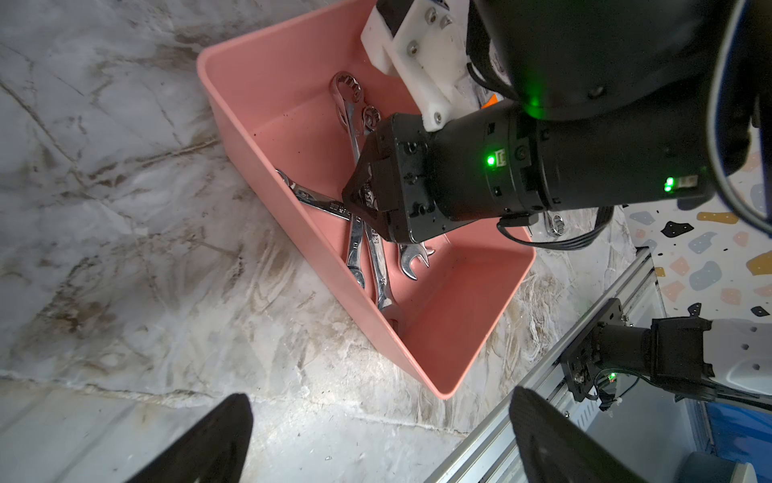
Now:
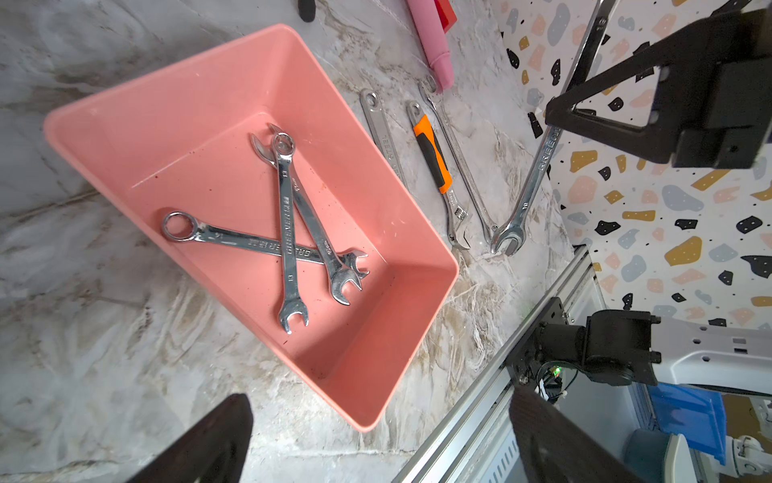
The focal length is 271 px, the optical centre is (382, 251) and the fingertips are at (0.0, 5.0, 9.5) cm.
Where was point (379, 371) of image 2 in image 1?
[445, 346]
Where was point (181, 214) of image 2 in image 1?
[277, 171]
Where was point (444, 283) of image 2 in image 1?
[518, 266]
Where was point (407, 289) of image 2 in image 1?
[472, 271]
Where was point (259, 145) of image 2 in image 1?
[345, 114]
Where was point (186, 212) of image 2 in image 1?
[280, 170]
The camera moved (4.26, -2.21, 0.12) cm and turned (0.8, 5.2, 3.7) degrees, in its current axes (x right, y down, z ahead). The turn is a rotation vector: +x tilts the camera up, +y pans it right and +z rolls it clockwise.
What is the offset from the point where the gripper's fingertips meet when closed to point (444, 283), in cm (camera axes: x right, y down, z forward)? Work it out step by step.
Same point in image 1: (518, 266)
Lens distortion: small
Corrected for the turn = (518, 266) rotated by (-0.8, -5.2, -3.7) degrees = (489, 261)
Parallax in x = 489 - 444 = 45 px
Pixels from centre = 489 - 382 = 107 px
Depth = (focal length * move right - pixels from centre * move ahead) / parallax = (271 * 4.26 - 107 * 0.12) / 45 = (1154.46 - 12.84) / 45 = 1141.62 / 45 = 25.4 cm
Right of the camera ≈ 5.8 cm
Down from the camera ≈ 2.8 cm
From the fingertips = (right, down, depth) - fingertips = (5.8, 2.8, 25.4) - (0.0, 5.0, 9.5) = (5.8, -2.2, 15.9) cm
Would the fingertips close on that exact spot? no
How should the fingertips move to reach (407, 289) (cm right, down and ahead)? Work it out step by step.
Same point in image 1: (472, 271)
Lens distortion: small
Corrected for the turn = (472, 271) rotated by (-0.8, -5.2, -3.7) degrees = (447, 269)
Parallax in x = 447 - 407 = 40 px
Pixels from centre = 447 - 382 = 65 px
Depth = (focal length * move right - pixels from centre * move ahead) / parallax = (271 * 4.26 - 65 * 0.12) / 40 = (1154.46 - 7.8) / 40 = 1146.66 / 40 = 28.7 cm
Right of the camera ≈ 2.7 cm
Down from the camera ≈ 3.7 cm
From the fingertips = (right, down, depth) - fingertips = (2.7, 3.7, 28.7) - (0.0, 5.0, 9.5) = (2.7, -1.3, 19.2) cm
Would the fingertips close on that exact spot? no
